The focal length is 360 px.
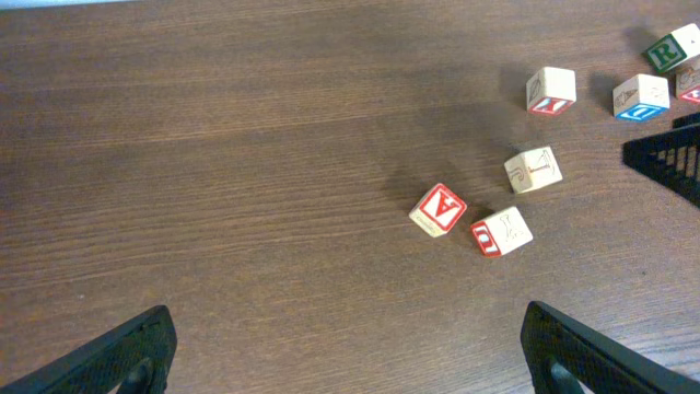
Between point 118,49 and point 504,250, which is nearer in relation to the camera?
point 504,250

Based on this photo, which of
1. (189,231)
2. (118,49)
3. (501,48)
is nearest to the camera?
(189,231)

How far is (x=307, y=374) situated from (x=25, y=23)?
1.299 feet

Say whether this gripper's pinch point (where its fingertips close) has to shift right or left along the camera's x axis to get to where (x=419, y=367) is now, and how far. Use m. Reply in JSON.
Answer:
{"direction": "right", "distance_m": 0.055}

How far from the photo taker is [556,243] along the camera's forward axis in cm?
31.5

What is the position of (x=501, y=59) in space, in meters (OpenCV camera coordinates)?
(0.152, -0.140, 0.357)

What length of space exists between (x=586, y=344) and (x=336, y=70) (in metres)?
0.311

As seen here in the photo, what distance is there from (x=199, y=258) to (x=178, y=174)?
74 mm

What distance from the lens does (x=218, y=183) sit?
30.1cm

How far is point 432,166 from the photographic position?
0.322 meters

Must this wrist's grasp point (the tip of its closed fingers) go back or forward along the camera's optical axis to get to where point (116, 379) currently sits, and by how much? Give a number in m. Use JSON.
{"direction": "back", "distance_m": 0.024}

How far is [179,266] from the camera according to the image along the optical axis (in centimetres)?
28.2

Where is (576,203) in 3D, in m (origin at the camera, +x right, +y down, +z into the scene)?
(0.210, 0.005, 0.327)

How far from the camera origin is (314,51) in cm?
33.9

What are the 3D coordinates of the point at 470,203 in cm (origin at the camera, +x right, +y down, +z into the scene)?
(10.7, 0.5, 31.7)

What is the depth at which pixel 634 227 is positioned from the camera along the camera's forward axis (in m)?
0.327

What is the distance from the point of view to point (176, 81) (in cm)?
31.9

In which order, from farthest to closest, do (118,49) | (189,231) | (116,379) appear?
(118,49) → (189,231) → (116,379)

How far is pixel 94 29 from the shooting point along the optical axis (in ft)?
1.063

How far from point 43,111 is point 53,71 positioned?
0.125ft

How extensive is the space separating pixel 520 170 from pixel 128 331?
306mm

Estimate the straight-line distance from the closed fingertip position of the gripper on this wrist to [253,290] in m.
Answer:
0.206

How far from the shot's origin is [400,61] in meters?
0.345

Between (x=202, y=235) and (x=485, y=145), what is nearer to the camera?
(x=202, y=235)

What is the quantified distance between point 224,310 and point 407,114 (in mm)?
232

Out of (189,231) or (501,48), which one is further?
(501,48)

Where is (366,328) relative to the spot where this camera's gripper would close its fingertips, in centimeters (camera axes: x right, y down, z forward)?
(1.4, 7.1, 18.8)
